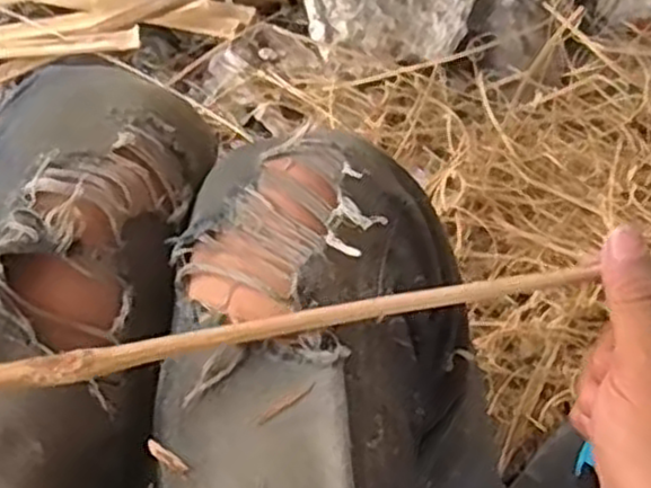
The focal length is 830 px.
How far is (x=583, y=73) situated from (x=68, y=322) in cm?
71.4

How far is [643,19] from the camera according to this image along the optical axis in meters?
0.979

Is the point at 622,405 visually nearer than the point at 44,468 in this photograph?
Yes

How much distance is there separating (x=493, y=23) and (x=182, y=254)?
65.4cm

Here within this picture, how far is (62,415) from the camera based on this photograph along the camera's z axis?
38.6 cm

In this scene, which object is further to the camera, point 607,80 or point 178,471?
point 607,80

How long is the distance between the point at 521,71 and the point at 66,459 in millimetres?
697

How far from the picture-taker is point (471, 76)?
0.942 m

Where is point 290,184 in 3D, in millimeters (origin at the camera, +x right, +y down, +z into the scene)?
(-16, -27, 377)

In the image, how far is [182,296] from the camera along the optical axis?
39.0 centimetres

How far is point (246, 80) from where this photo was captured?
890 mm

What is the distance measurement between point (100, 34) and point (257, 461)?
2.217 feet

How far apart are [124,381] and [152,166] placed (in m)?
0.105

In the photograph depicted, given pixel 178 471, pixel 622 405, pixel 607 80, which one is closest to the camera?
pixel 622 405

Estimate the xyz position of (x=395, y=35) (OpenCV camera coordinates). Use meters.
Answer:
(0.078, -0.230, 0.913)

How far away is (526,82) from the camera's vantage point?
0.915 m

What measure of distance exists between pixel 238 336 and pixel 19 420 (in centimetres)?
11.1

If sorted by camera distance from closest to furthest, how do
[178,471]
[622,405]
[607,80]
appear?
1. [622,405]
2. [178,471]
3. [607,80]

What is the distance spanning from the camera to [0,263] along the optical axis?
1.228 feet

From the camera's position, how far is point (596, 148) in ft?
2.916

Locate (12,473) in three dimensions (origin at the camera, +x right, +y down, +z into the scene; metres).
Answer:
(-0.141, 0.104, 0.377)

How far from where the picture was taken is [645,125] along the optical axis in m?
0.893
